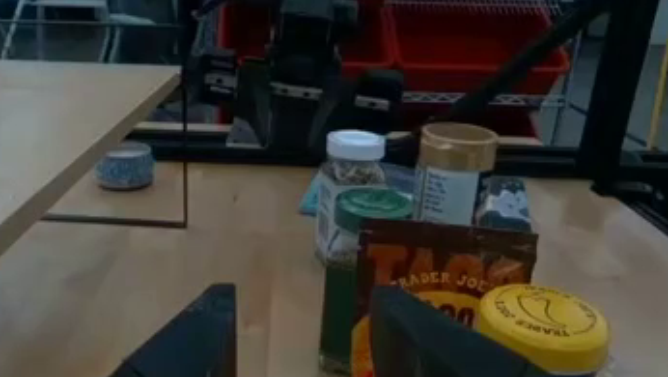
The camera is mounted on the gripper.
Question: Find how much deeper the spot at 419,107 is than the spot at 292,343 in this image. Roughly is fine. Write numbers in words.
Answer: one hundred sixty-two centimetres

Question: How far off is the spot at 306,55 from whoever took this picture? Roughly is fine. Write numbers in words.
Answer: fifty-seven centimetres

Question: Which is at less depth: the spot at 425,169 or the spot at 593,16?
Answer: the spot at 425,169

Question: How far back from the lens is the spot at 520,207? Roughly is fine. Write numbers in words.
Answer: sixty-five centimetres

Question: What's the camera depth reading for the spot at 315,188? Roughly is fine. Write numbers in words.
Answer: sixty-seven centimetres

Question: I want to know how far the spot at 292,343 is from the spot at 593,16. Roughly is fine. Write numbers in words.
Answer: fifty-three centimetres

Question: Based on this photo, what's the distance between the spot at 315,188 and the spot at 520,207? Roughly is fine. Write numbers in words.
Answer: twenty-one centimetres

